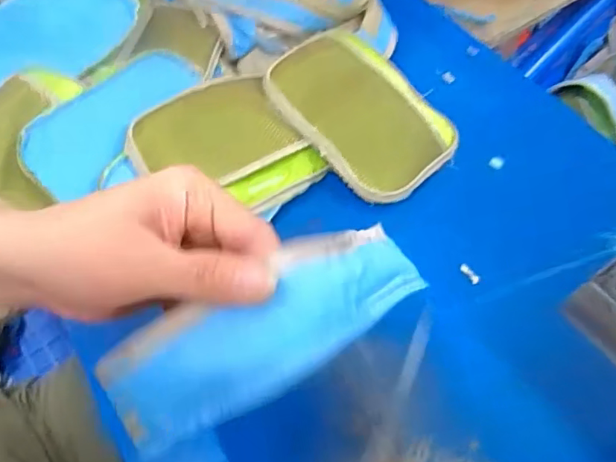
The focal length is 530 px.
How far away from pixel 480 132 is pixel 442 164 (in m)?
0.08

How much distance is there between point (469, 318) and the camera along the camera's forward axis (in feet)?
1.62

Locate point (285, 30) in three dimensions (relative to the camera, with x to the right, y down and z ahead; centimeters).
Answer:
(-2.6, -22.6, 60.3)

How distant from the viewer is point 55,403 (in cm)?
47.7

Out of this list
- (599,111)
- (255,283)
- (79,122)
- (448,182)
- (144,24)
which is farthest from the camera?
(599,111)

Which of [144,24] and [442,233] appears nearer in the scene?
[442,233]

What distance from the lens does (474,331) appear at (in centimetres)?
48.9

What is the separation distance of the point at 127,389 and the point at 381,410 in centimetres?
12.3

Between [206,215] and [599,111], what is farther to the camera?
[599,111]

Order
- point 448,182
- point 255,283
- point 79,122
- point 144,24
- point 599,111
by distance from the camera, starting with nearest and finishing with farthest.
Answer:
point 255,283
point 79,122
point 448,182
point 144,24
point 599,111

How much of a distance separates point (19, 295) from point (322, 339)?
15.0 centimetres

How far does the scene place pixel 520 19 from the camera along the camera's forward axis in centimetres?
73.2

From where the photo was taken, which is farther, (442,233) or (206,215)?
(442,233)

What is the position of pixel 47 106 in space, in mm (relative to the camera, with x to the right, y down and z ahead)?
(-237, -113, 473)

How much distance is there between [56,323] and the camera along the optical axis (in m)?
0.81

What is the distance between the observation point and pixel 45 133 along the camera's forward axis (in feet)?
1.52

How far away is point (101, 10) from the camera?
560 millimetres

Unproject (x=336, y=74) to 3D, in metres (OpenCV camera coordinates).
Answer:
(0.029, -0.162, 0.554)

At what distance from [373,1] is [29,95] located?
391 millimetres

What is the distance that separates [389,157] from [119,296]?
366mm

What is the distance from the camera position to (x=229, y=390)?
229mm

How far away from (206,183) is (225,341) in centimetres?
7.6

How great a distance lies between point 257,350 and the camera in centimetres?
22.7
